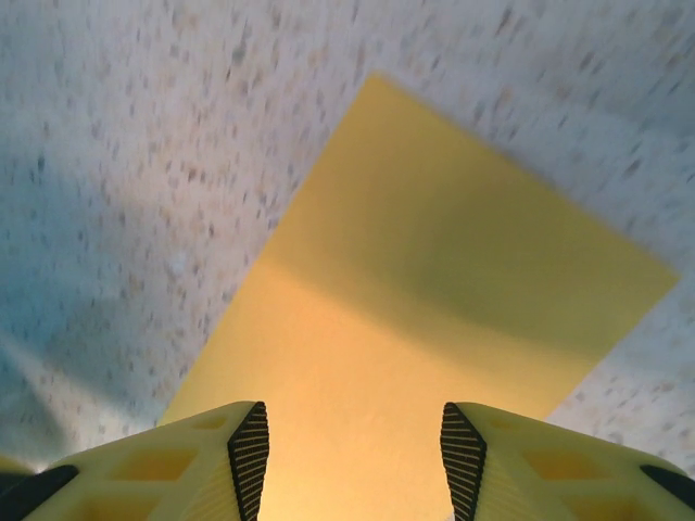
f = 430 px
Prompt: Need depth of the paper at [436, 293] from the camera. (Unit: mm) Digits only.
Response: 123

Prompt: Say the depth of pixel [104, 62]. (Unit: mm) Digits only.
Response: 138

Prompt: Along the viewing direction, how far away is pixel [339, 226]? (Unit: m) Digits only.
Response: 0.127

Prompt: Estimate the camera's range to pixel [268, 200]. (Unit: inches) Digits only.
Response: 5.2

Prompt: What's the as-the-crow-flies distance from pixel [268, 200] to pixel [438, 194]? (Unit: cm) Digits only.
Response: 5.1

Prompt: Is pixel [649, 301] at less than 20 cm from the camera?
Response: Yes.

